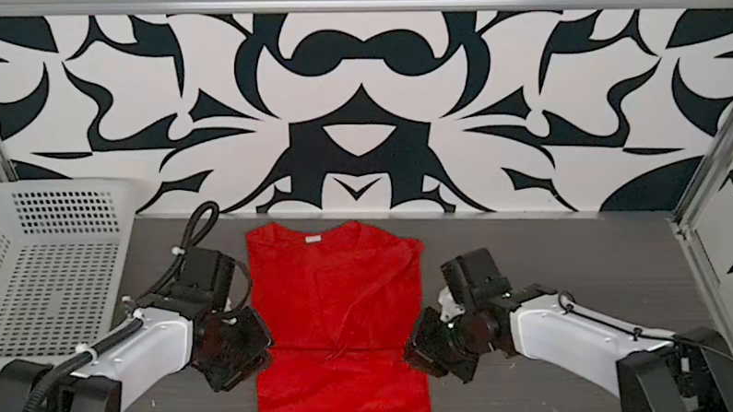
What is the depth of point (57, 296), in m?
1.12
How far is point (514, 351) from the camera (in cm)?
75.5
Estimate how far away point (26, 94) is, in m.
1.09
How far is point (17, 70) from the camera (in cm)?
105.5
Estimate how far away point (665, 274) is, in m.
1.20
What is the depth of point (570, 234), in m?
1.27
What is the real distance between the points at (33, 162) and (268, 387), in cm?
59.3
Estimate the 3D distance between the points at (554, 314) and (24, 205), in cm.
88.3
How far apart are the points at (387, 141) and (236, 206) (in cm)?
29.9
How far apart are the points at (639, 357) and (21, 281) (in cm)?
95.8
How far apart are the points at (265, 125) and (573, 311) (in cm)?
63.8
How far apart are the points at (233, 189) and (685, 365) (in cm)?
83.4
